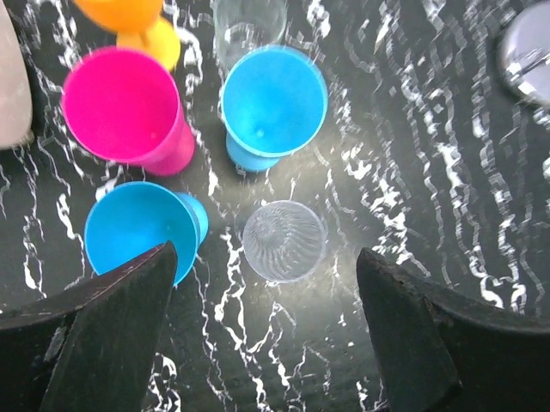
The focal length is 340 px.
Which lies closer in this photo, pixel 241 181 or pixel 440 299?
pixel 440 299

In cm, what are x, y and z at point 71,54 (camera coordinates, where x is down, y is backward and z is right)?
(-18.2, -39.3, -23.3)

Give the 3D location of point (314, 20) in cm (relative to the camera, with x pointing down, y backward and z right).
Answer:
(-24.2, -43.0, 5.8)

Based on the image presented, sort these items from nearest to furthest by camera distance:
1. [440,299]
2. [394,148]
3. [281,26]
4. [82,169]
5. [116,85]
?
[440,299] < [116,85] < [281,26] < [82,169] < [394,148]

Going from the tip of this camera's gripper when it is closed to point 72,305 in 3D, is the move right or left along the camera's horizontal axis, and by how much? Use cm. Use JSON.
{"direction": "left", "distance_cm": 4.6}

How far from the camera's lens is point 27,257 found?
391 millimetres

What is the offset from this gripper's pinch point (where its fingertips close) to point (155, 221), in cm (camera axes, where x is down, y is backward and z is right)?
(-0.6, -19.0, -11.2)

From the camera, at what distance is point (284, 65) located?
0.903 feet

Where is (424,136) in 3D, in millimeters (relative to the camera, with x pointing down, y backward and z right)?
(-96, -451, 209)

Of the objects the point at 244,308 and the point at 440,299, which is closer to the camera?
the point at 440,299

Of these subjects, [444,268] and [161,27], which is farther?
[444,268]

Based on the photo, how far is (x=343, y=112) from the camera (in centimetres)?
43.6

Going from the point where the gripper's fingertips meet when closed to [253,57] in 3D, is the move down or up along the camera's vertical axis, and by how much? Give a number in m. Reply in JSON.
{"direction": "up", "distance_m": 0.136}

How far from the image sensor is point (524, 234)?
472mm

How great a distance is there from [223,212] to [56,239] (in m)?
0.199

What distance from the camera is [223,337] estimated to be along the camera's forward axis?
421mm

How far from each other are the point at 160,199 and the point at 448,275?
0.390 m

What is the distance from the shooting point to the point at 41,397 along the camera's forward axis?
0.219 feet

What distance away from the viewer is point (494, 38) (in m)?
0.461

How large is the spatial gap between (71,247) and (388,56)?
0.468 meters

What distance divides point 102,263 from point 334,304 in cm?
29.3

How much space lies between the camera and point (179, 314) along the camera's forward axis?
0.414 metres

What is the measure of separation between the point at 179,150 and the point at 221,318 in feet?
0.695

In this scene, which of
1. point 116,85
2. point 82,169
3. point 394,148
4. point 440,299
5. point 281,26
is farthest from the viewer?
point 394,148

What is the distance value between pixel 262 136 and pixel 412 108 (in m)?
0.218

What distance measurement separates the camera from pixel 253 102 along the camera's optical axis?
335 mm

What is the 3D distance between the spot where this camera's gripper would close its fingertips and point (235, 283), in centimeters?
28.6
